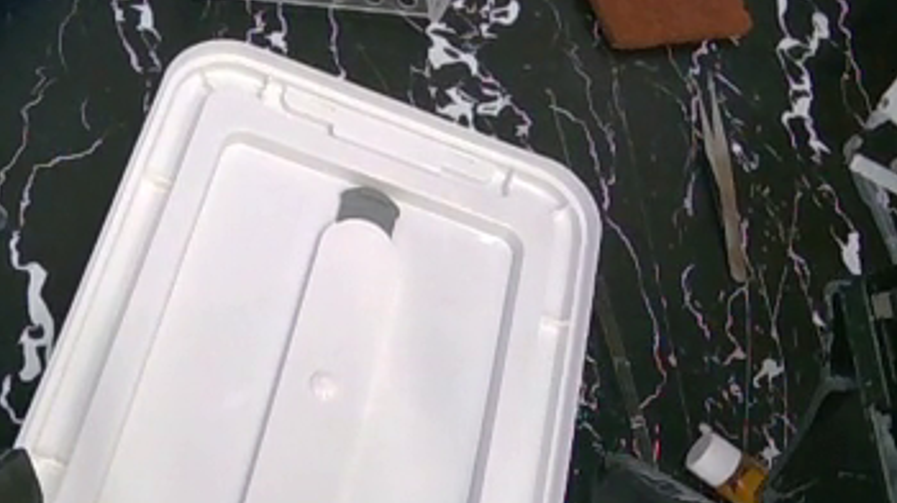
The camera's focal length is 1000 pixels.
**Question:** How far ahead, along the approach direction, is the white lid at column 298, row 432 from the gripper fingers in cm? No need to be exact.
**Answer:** 16 centimetres

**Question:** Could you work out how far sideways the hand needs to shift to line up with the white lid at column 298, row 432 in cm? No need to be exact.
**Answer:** 1 centimetre to the left

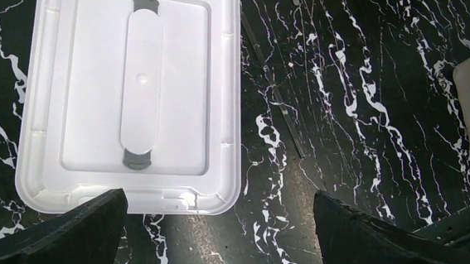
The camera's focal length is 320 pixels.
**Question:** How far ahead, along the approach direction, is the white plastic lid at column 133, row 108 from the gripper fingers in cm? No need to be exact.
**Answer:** 18 centimetres

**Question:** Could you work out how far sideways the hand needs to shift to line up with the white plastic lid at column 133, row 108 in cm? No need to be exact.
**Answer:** 9 centimetres to the left

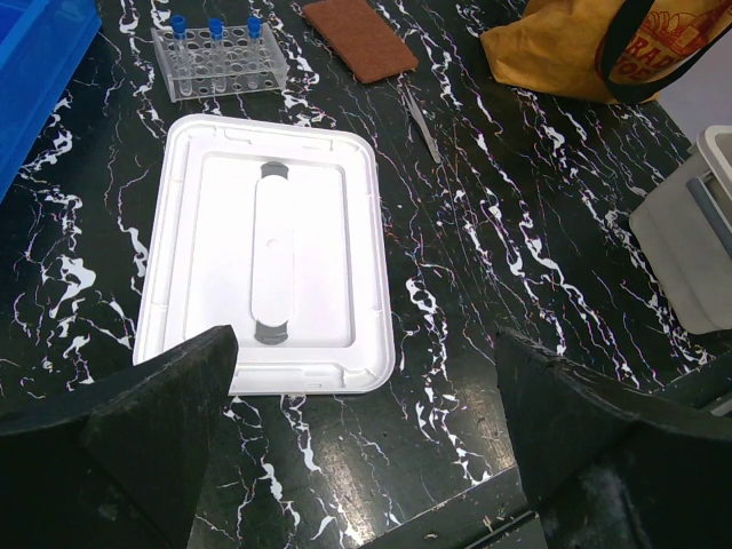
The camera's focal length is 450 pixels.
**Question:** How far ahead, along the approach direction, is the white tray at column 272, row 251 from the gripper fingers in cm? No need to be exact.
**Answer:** 22 centimetres

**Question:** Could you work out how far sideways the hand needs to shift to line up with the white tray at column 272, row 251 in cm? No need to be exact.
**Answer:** 9 centimetres to the left

